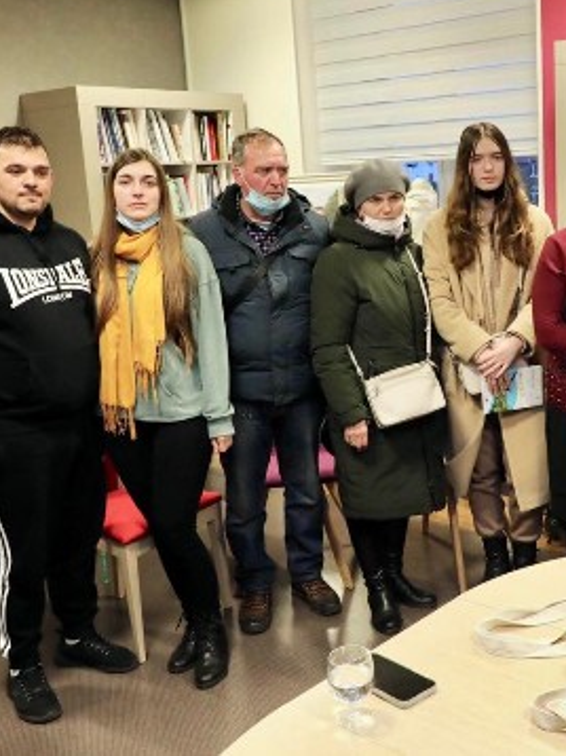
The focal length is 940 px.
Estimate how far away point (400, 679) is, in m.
1.288
